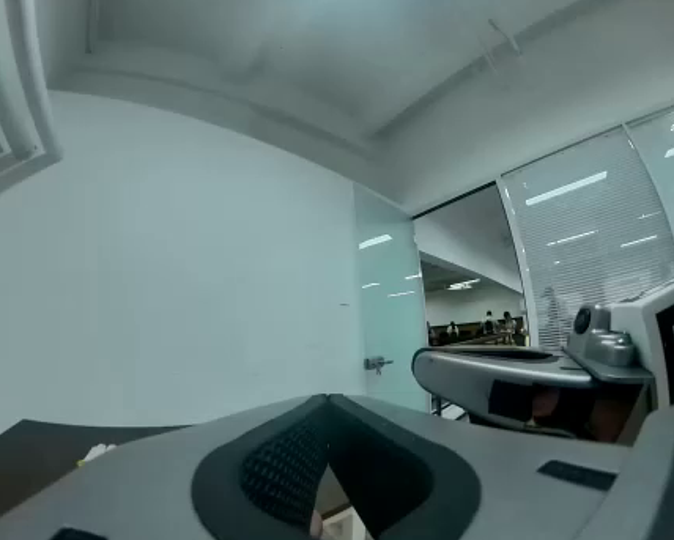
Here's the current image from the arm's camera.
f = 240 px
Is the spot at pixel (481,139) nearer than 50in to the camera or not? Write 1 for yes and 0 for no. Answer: 0
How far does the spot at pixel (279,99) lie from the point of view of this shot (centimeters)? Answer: The camera is separated from the spot at pixel (279,99) by 213.7cm.
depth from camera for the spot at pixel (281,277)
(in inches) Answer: From the viewpoint of this photo, the spot at pixel (281,277) is 59.6in away.
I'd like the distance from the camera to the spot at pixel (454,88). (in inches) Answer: Looking through the camera, the spot at pixel (454,88) is about 95.3in away.
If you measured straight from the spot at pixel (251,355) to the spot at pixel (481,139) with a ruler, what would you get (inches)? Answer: The vector from the spot at pixel (251,355) to the spot at pixel (481,139) has a length of 112.4in.
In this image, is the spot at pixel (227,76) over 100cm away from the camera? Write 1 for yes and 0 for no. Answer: 1
